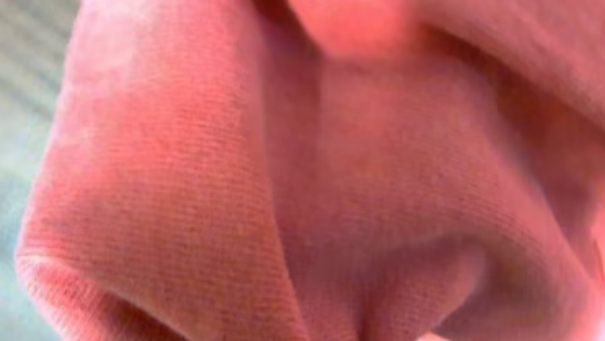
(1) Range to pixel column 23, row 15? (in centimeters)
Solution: Approx. 14.9 centimeters.
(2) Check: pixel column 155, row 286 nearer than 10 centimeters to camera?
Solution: Yes.
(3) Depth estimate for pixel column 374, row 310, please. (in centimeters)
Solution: Approx. 8.4 centimeters.
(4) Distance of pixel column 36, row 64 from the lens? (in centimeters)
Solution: Approx. 15.2 centimeters.
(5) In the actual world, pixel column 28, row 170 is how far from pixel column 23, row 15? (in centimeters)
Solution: Approx. 4.4 centimeters.
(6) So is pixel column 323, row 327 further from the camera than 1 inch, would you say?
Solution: Yes.
